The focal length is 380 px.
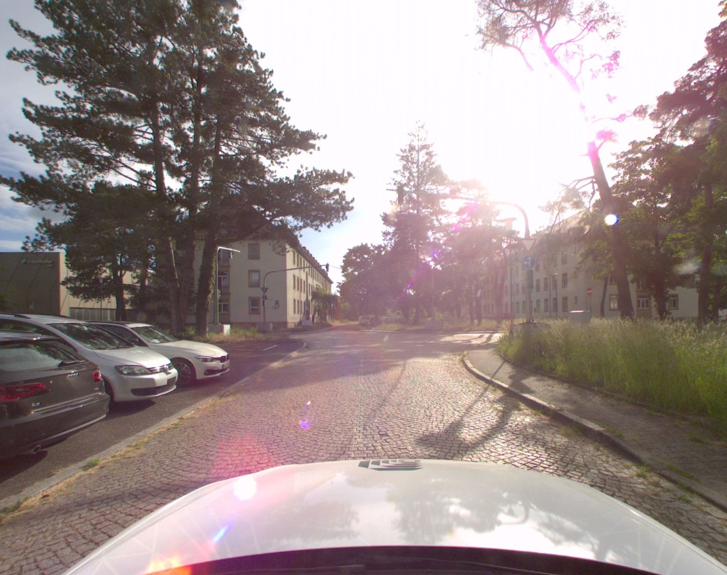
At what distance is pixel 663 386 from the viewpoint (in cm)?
553

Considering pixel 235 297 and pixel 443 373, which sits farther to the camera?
pixel 235 297

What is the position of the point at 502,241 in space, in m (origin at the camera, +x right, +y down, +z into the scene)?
(13.53, -4.40, 36.46)

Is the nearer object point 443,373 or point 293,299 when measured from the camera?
point 443,373

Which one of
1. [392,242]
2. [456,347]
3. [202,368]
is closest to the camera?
[202,368]

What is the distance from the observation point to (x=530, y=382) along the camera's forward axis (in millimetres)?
8104

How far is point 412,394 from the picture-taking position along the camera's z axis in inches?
294

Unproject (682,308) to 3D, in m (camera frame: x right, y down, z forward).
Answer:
(43.70, 2.77, 49.58)

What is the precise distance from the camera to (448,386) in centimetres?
822

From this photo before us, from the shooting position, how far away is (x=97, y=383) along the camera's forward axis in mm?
4872

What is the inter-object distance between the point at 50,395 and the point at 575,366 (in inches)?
344

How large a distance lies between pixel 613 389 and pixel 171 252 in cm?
2238

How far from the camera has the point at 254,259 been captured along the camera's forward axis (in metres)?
50.5

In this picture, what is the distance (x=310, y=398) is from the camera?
7.34 m

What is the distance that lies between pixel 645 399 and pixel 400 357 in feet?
30.8

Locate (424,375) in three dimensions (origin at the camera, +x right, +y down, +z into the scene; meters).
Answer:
(1.66, 2.31, 9.93)

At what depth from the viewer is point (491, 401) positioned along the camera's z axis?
686 centimetres

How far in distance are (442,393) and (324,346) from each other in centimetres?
1431

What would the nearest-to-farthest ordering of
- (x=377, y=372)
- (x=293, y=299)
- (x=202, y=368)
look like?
(x=202, y=368), (x=377, y=372), (x=293, y=299)

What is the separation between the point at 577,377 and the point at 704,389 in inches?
104

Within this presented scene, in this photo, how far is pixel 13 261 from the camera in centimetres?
5089

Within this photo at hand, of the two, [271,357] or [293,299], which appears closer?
[271,357]

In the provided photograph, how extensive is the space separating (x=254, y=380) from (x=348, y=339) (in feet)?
54.1
